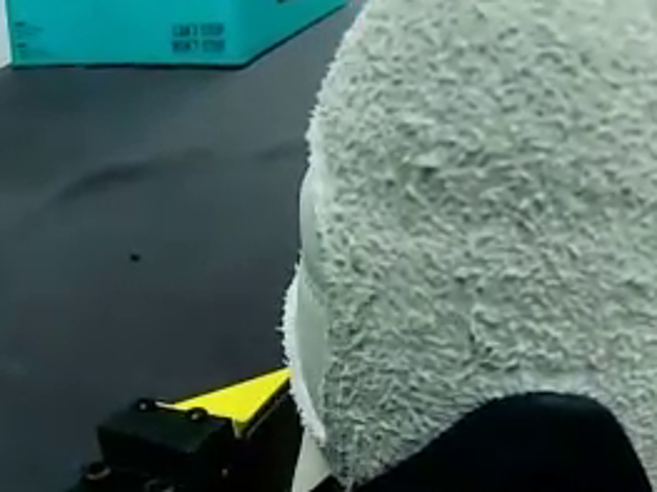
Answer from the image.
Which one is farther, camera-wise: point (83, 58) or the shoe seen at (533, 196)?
Point (83, 58).
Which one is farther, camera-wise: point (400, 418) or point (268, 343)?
Point (268, 343).
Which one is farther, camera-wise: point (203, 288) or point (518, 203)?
Point (203, 288).
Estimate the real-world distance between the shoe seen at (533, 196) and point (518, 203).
2mm.
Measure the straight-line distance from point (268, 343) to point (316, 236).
105mm.
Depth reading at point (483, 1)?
49mm.
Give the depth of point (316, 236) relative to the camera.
65mm.
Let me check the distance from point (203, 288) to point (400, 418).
135mm.
